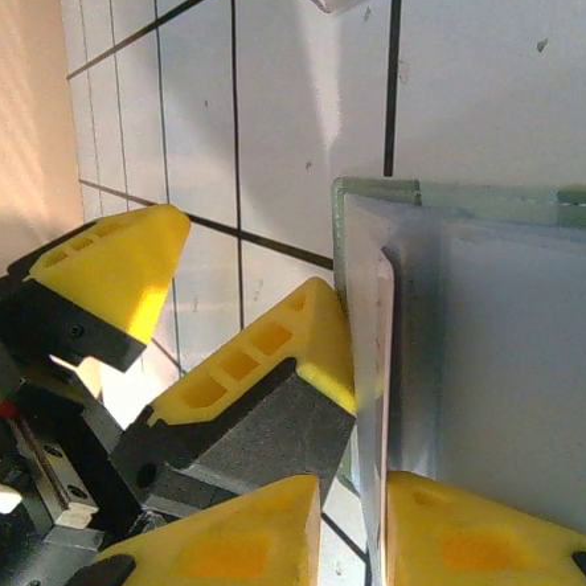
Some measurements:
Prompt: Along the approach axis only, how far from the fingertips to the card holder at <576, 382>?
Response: 1.3 centimeters

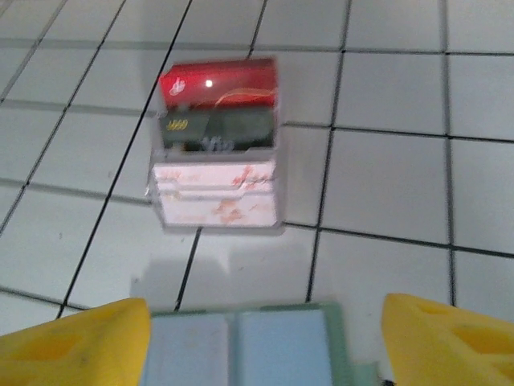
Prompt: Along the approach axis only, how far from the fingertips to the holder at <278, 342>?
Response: 8.3 centimeters

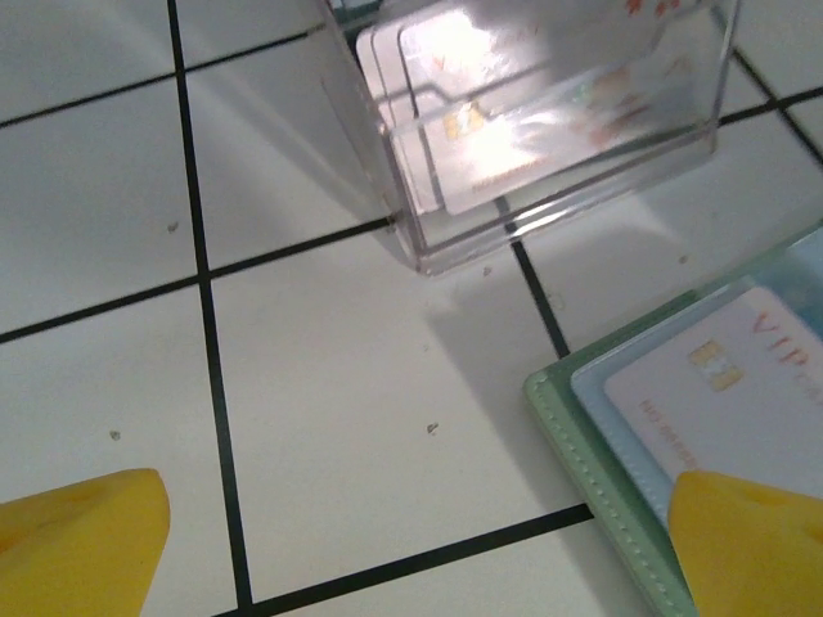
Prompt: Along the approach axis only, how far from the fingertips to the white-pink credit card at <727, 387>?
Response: 3.5 centimeters

